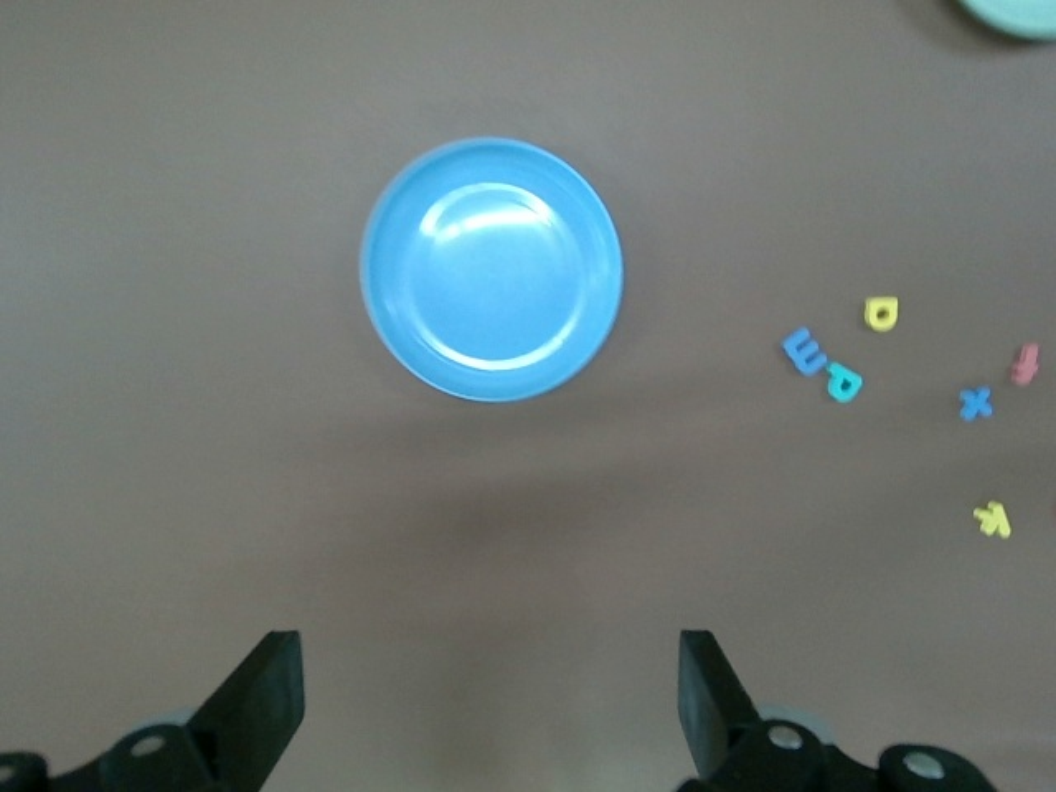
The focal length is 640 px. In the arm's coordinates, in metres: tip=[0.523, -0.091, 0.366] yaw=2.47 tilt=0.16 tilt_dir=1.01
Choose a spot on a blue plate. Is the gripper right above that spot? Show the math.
Blue plate: at (492, 271)
Going straight down, the gripper lands at: (511, 372)
Offset right in the picture ≈ -0.014 m
Offset up in the picture ≈ 0.080 m
Picture right, in the arm's axes = (cos(yaw), sin(yaw)) = (cos(2.47), sin(2.47)) = (-0.783, 0.622)
Picture up, in the arm's axes = (-sin(yaw), cos(yaw)) = (-0.622, -0.783)
Move = offset right · picture right + offset up · picture up = -0.014 · (-0.783, 0.622) + 0.080 · (-0.622, -0.783) = (-0.039, -0.071) m
Target = tip + move = (0.523, -0.091) + (-0.039, -0.071) = (0.484, -0.162) m
Length of the move = √((-0.039)² + (-0.071)²) = 0.081 m
Lined up (within 0.02 m)? 0.081 ≥ 0.02, so no
